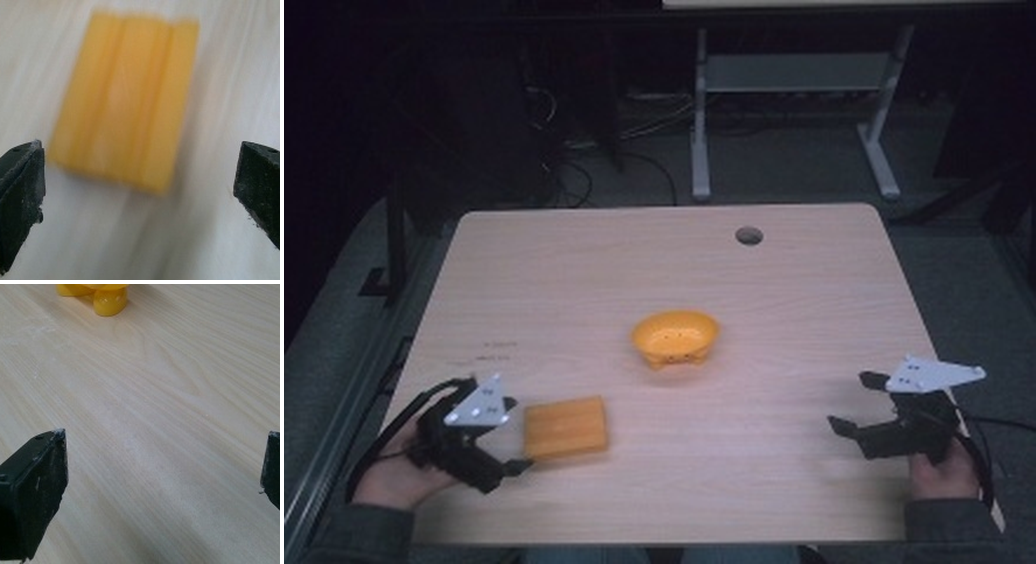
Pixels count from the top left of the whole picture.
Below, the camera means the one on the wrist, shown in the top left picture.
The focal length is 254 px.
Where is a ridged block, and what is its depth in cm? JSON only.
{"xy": [125, 99], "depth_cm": 14.6}
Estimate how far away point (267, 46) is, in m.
0.181
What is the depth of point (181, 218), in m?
0.153
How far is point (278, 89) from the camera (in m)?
0.170
